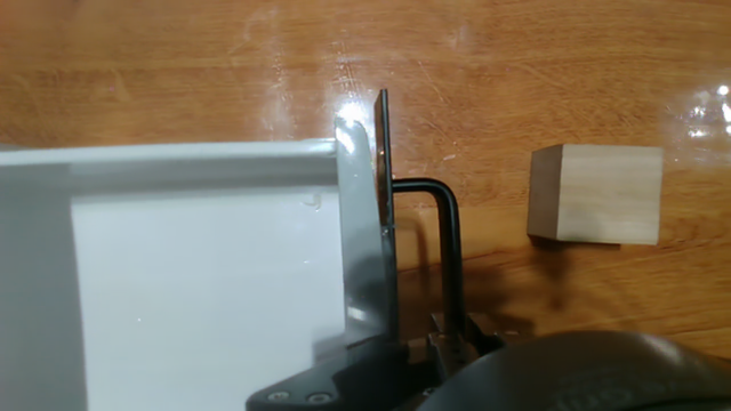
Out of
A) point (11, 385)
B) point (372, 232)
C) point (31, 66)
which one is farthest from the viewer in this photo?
point (31, 66)

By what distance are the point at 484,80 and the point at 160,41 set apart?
0.225 metres

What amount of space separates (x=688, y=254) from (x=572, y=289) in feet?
0.284

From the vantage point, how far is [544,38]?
0.362 meters

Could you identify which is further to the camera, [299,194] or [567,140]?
[567,140]

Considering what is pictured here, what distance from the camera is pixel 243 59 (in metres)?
0.357

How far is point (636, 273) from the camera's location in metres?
0.369

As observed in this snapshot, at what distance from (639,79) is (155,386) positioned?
36.1 cm

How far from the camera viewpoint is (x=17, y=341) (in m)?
0.229

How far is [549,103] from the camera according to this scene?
0.363 metres

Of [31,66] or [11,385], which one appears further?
[31,66]

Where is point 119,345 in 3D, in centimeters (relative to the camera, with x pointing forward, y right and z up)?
(25.5, -12.4, -6.8)

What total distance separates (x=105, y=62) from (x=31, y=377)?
21.6cm

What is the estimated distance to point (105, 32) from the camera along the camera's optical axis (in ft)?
1.165

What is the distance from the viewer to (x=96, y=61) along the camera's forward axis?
1.167ft

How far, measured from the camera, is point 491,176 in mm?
363

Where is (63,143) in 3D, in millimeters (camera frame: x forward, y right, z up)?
(357, -213, 44)

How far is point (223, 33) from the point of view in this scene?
0.357 m

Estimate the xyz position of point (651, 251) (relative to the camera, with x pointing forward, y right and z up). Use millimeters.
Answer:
(369, 198, -31)

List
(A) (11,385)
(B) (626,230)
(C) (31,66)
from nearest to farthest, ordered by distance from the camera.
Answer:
1. (A) (11,385)
2. (B) (626,230)
3. (C) (31,66)

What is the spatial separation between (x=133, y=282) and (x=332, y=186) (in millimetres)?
109

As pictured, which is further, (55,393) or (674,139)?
(674,139)

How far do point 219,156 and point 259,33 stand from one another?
21.3cm
